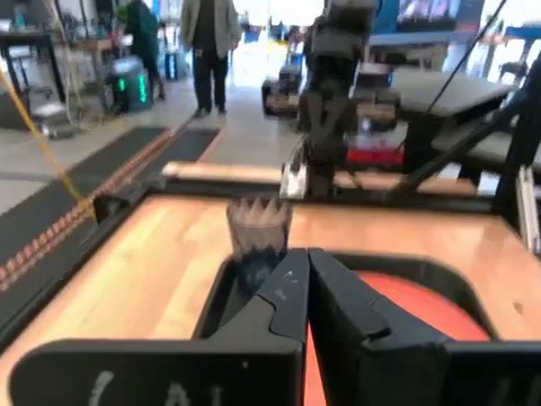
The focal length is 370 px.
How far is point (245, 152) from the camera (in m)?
3.388
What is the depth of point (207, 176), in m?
0.845
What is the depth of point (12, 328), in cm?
43.3
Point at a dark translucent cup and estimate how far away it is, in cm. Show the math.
Position in the image: (259, 214)
Edge pixels: (233, 246), (286, 246)
Apparent size = 286 - 233 = 53 px
True size ≈ 7.3 cm
Depth = focal length * true size / apparent size = 370 * 7.3 / 53 = 51.0 cm
